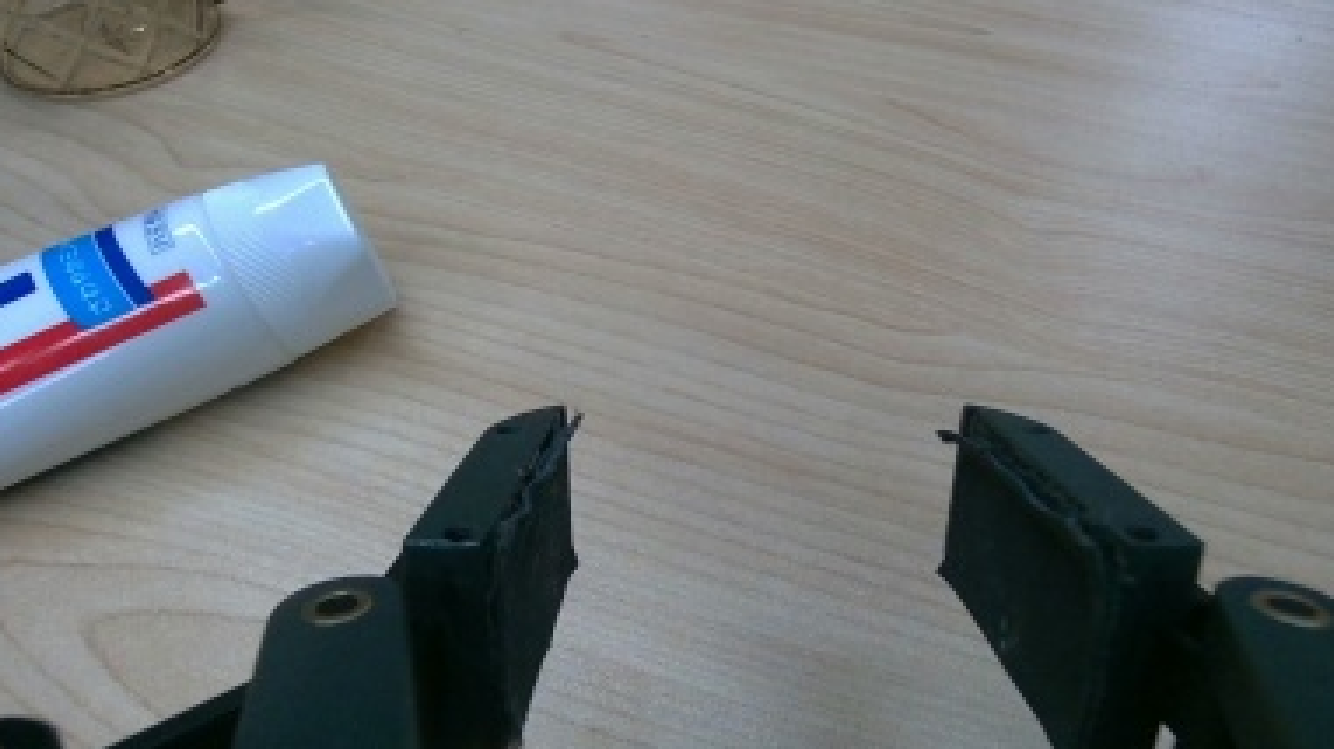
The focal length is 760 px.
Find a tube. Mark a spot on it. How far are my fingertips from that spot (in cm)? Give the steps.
Where the fingertips would meet: at (759, 457), depth ≈ 11.2 cm
Tube: at (183, 299), depth ≈ 14.7 cm
Forward = object depth - fingertip depth = 14.7 - 11.2 = 3.5 cm
Right of the fingertips ≈ -10.9 cm
Down from the fingertips ≈ -2.9 cm
Straight-line distance = sqrt(forward^2 + right^2 + down^2) = sqrt(3.5^2 + (-10.9)^2 + (-2.9)^2) = 11.8 cm
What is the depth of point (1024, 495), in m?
0.08
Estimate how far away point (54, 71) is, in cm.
23.3
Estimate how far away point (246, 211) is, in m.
0.15
